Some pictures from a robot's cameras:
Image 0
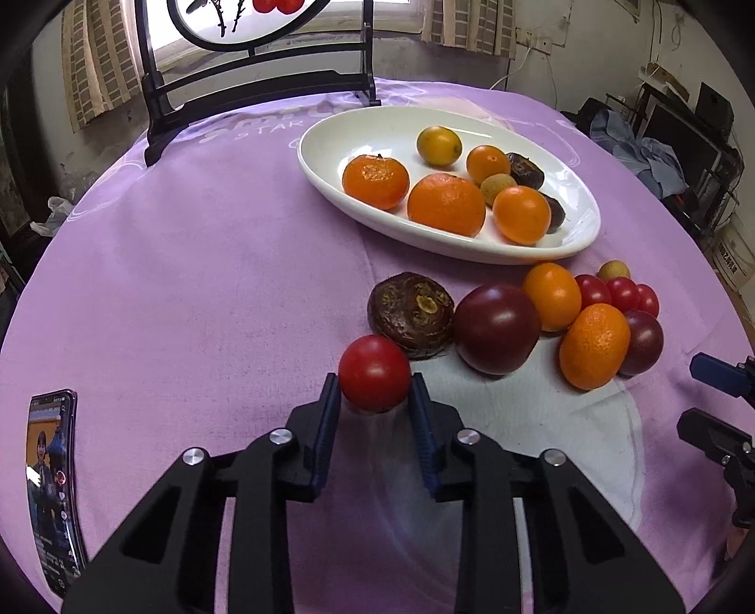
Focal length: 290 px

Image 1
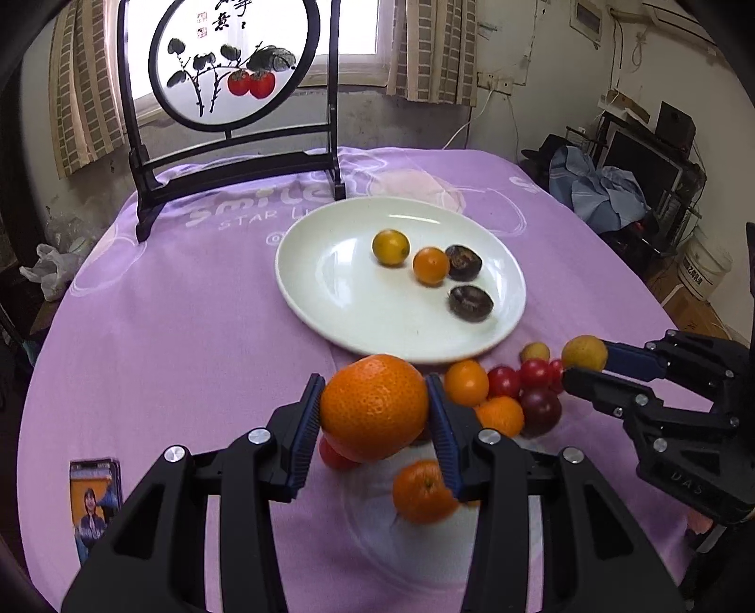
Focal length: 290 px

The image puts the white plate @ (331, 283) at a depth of 11.3 inches.
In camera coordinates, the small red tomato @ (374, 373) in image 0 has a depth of 4.1 inches.
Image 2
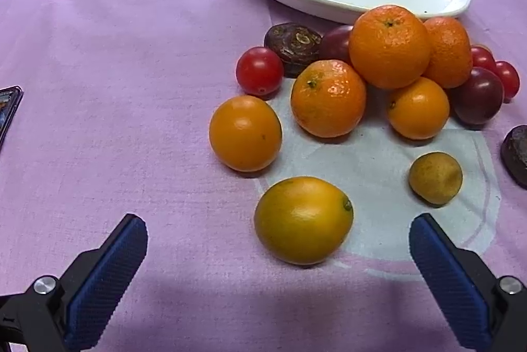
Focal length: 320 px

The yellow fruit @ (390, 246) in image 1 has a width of 1.5 inches.
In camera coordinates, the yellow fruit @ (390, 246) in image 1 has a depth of 11.4 inches.
